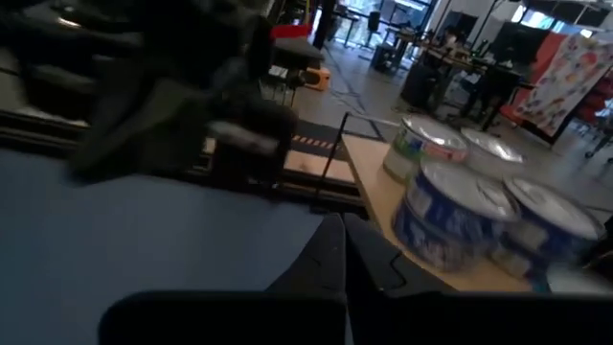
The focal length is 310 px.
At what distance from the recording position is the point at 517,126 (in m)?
5.203

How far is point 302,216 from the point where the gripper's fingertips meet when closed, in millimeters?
403

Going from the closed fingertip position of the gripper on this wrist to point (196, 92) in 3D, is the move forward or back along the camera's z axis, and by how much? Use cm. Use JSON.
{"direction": "forward", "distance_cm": 8.7}

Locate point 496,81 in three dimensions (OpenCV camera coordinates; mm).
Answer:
(2462, -1213, 4064)

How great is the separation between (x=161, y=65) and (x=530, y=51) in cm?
481.8

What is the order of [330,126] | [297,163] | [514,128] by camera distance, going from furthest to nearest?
[514,128]
[330,126]
[297,163]

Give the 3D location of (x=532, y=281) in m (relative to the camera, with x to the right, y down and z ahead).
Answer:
(0.202, 0.097, 0.280)

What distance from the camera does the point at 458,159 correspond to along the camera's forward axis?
1.160 ft

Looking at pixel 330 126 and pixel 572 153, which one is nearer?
pixel 330 126

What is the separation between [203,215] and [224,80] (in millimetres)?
281

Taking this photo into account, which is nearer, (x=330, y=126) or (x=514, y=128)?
(x=330, y=126)

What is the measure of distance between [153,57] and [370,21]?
5.493m

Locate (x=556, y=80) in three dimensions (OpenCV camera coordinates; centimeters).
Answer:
(392.8, -150.0, 491.2)

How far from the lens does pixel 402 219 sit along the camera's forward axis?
0.278 m

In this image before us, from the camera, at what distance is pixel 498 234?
0.795ft

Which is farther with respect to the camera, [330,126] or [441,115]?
[441,115]

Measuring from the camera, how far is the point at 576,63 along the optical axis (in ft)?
15.561

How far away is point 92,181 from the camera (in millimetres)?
154

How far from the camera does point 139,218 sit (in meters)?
0.410

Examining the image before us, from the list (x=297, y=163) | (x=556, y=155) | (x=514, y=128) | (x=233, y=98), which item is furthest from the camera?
(x=514, y=128)

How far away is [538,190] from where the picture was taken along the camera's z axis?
0.299 metres

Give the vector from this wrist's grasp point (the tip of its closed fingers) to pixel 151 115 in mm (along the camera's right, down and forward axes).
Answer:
(-103, -53, 73)

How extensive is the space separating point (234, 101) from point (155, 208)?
0.950ft

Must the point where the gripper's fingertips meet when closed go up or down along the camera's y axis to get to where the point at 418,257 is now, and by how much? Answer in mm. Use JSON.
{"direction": "down", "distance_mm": 52}

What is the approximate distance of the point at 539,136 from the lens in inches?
199.03

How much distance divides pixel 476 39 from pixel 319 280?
206.57 inches

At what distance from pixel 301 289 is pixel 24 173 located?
0.529 meters
